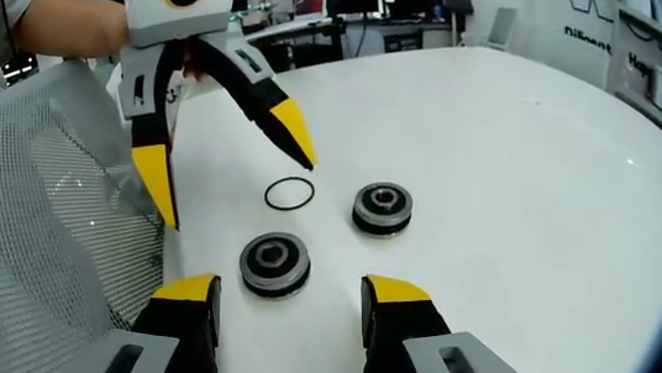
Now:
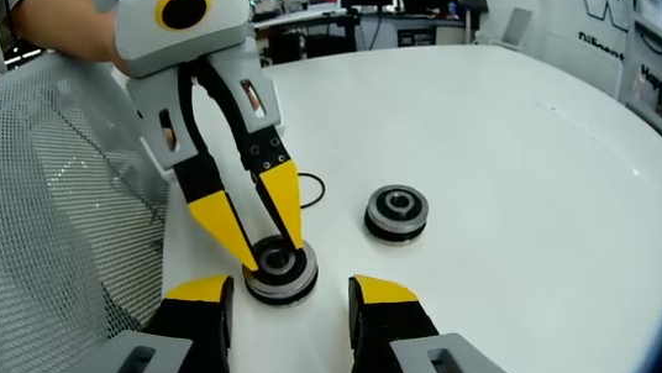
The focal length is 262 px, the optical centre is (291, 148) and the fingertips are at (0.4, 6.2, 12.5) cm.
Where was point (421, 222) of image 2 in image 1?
[406, 215]
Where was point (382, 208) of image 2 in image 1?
[368, 204]
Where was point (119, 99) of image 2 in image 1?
[116, 114]
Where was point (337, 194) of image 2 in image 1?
[326, 193]
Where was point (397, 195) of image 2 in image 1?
[381, 192]
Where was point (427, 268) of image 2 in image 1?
[417, 261]
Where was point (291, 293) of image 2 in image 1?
[285, 285]
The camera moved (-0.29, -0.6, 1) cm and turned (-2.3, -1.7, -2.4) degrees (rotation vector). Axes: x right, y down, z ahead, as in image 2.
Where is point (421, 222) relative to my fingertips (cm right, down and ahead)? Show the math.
Same point in image 1: (406, 215)
Lens distortion: too large to triangulate
Depth ≈ 14.3 cm
Right of the camera ≈ 8.0 cm
Down from the camera ≈ 4.6 cm
Offset = (right, down, depth) − fingertips = (8.0, 4.6, 14.3) − (0.4, 6.2, 12.5) = (7.6, -1.6, 1.8) cm
If I closed now, would that point be between the fingertips? no
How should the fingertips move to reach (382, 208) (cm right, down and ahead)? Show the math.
Same point in image 1: (368, 204)
Lens distortion: too large to triangulate
Depth ≈ 15.8 cm
Right of the camera ≈ 5.8 cm
Down from the camera ≈ 3.8 cm
Offset = (right, down, depth) − fingertips = (5.8, 3.8, 15.8) − (0.4, 6.2, 12.5) = (5.4, -2.4, 3.3) cm
If I closed now, would that point be between the fingertips? no
